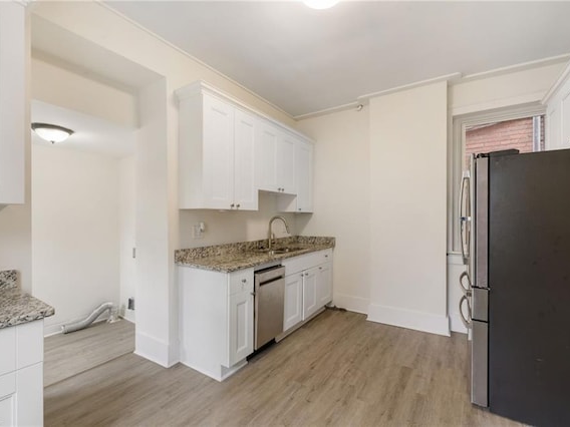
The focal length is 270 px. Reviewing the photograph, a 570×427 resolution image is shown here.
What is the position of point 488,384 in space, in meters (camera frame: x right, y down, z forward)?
(1.35, 1.14, 1.79)

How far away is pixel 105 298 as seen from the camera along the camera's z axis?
372 centimetres

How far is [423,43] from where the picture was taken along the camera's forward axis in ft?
7.75

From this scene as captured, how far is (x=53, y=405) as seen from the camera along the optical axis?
1.86 m

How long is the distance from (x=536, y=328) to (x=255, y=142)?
8.73 feet

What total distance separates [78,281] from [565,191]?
4845 millimetres

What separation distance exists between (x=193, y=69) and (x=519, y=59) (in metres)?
3.16

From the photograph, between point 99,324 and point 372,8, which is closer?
point 372,8

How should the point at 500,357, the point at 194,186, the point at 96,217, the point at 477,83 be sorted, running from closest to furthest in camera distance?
the point at 500,357 < the point at 194,186 < the point at 477,83 < the point at 96,217

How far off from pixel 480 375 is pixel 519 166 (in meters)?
1.40

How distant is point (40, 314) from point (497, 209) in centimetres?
256

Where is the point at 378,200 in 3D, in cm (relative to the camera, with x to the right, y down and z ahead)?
(117, -16, 336)

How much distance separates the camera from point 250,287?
7.70ft

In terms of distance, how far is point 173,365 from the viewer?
2365mm

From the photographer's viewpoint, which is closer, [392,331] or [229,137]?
[229,137]

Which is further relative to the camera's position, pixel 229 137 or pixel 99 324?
pixel 99 324

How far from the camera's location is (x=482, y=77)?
2919 mm

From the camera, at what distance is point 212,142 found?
7.80 feet

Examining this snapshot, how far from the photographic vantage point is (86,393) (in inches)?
78.4

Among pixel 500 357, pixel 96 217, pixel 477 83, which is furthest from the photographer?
pixel 96 217

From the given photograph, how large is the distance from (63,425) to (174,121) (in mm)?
2327

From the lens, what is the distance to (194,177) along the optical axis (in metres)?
2.36

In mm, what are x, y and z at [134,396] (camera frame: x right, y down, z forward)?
(-1095, 1335, 1960)
